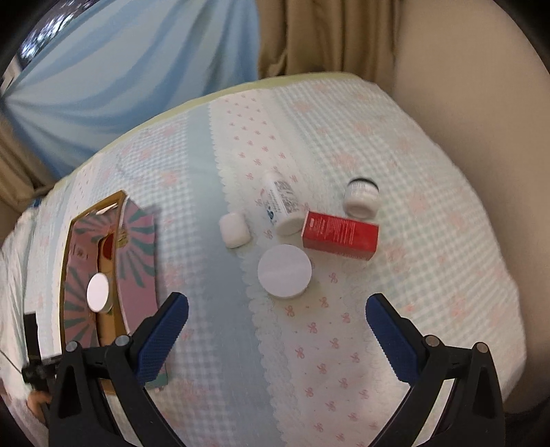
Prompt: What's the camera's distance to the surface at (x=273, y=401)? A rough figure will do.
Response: 22 centimeters

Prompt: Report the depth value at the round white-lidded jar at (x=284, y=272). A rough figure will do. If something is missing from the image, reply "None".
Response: 26 centimeters

